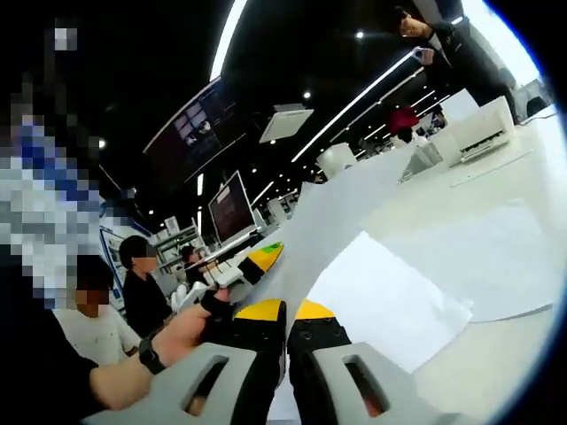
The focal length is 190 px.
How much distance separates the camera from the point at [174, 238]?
395.2 cm or so.
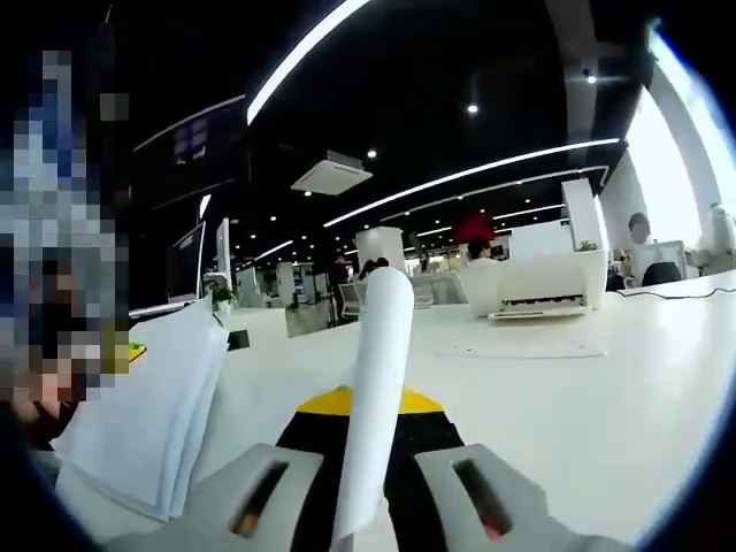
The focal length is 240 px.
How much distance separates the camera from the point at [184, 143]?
58.6 cm or so.
